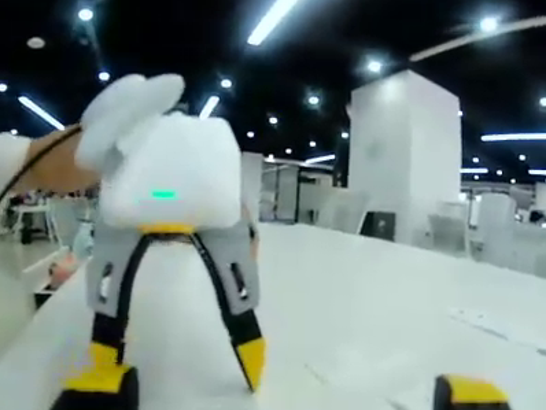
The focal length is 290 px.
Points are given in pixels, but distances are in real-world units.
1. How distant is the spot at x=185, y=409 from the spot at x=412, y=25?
~3098 mm
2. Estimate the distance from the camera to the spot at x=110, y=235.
~154 mm
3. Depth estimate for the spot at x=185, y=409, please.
~155 mm
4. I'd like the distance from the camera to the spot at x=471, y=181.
~5045 mm
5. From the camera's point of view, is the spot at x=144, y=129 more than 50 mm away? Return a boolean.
True
